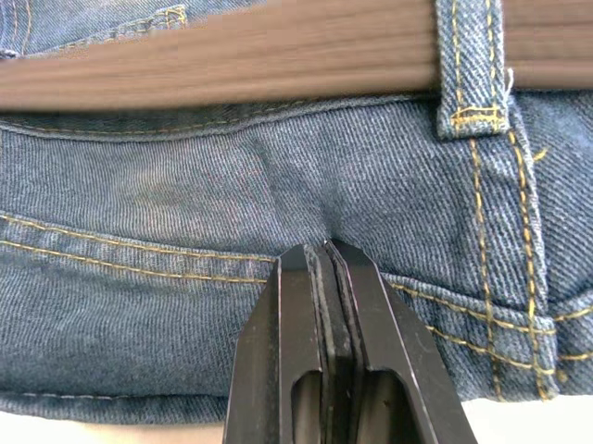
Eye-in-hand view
Please estimate how far the spot at (268, 51) lies from the belt at pixel (233, 55).
Answer: 0.010 metres.
How far away does the spot at (106, 185) sit from the point where this was shot?
[A] 0.057 metres [B] 0.029 metres [C] 0.113 metres [D] 0.015 metres
Answer: C
From this vantage point, how far off is the belt at pixel (233, 55)?
[A] 0.173 metres [B] 0.094 metres [C] 0.319 metres [D] 0.051 metres
Answer: B
The spot at (268, 51) — depth?
[A] 0.137 metres [B] 0.090 metres
Answer: B
